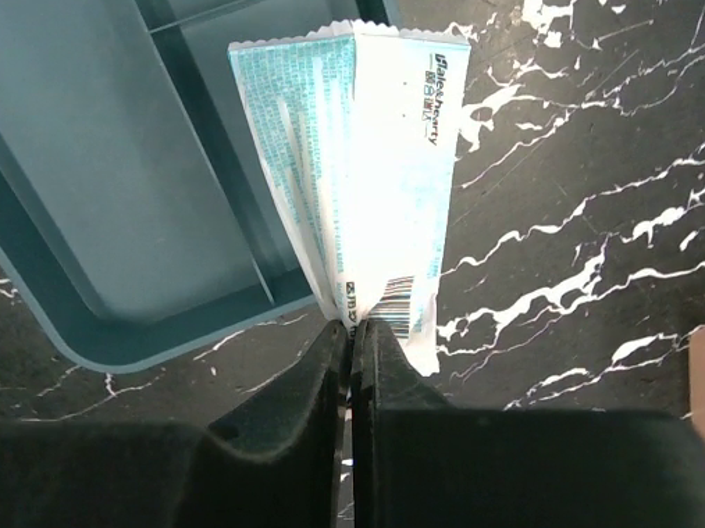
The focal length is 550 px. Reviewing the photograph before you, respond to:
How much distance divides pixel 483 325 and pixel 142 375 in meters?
0.160

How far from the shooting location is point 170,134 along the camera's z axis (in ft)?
0.690

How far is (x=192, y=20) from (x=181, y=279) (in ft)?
0.332

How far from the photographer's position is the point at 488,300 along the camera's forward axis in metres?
0.262

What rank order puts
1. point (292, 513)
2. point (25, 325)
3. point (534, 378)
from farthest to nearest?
point (534, 378)
point (25, 325)
point (292, 513)

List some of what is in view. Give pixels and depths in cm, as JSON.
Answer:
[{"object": "teal-and-white sachet", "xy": [362, 163], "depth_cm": 13.6}, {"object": "tray", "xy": [75, 135], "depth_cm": 20.5}]

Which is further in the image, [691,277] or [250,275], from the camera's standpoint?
[691,277]

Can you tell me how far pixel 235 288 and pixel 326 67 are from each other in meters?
0.131

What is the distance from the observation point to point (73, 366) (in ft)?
0.786

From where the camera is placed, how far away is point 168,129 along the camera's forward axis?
210 mm

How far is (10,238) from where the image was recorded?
0.639 ft

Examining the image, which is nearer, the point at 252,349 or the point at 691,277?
the point at 252,349

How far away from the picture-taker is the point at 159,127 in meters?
0.209

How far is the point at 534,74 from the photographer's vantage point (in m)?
0.224

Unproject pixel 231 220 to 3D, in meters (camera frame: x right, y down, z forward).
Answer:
(-0.049, -0.018, 0.227)

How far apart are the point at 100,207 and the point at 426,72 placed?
0.474ft

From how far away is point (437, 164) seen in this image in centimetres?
14.1

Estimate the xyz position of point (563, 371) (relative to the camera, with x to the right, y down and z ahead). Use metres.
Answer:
(0.113, 0.058, 0.287)
